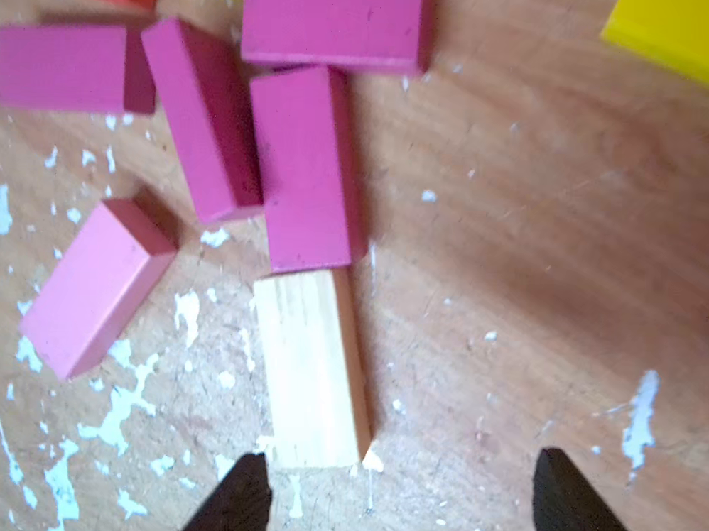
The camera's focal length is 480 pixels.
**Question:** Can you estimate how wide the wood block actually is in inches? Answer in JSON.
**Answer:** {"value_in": 1.3}

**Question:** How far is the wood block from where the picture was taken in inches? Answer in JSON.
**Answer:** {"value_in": 6.4}

